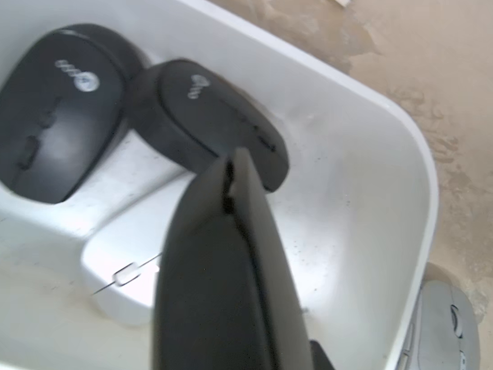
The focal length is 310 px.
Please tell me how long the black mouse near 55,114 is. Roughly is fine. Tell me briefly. The actual length of the black mouse near 55,114 is close to 10 centimeters.
